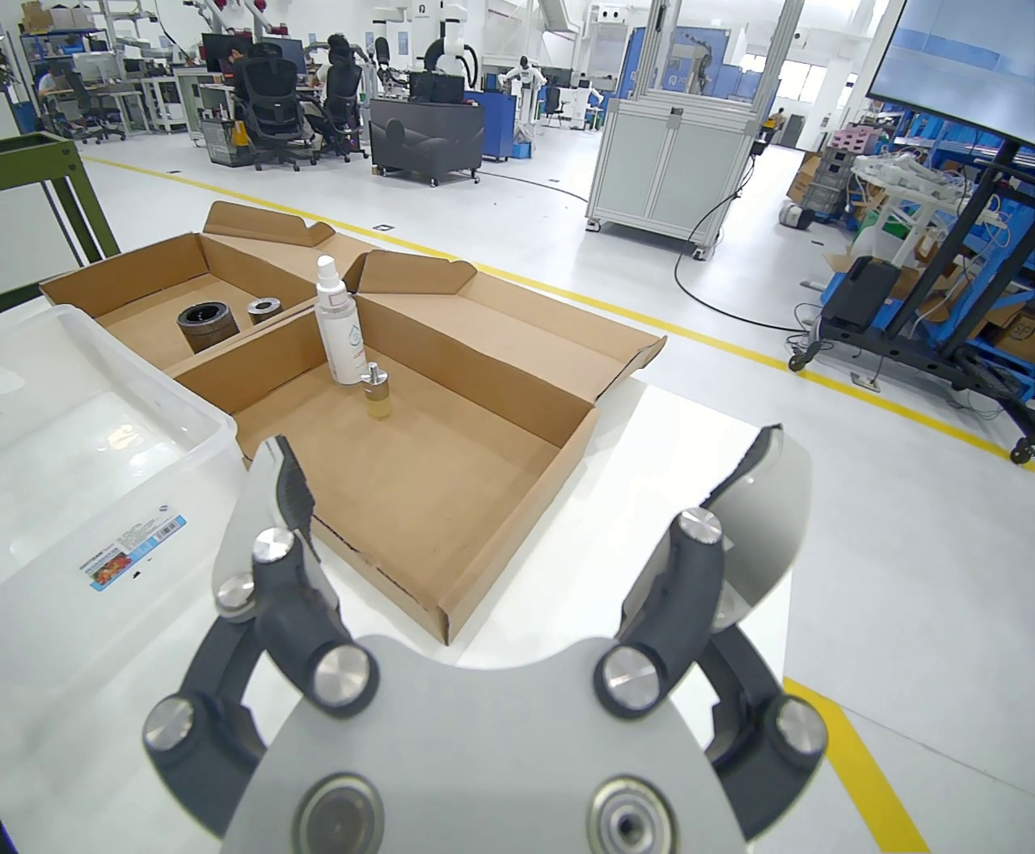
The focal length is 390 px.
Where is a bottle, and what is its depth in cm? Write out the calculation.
Position in the image: (336, 331)
Edges: (323, 255), (352, 385)
Size in pixels = sqrt((352 - 323)^2 + (385 - 255)^2) = 133 px
Actual size ≈ 14.2 cm
Depth = focal length * actual size / size in pixels = 390 * 14.2 / 133 = 41.6 cm
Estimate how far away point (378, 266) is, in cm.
49.0
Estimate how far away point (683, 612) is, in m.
0.07
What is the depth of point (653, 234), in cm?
295.1
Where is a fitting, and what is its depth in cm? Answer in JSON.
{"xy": [376, 394], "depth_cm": 39.8}
